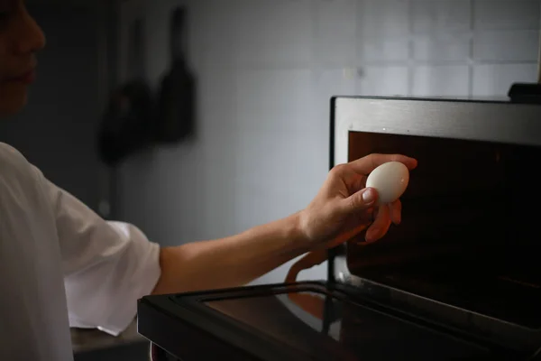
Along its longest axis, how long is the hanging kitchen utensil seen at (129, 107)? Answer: 0.34 metres.
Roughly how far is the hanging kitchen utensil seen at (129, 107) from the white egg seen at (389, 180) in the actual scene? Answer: 1.39 metres.
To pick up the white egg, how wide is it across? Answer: 0.04 metres.
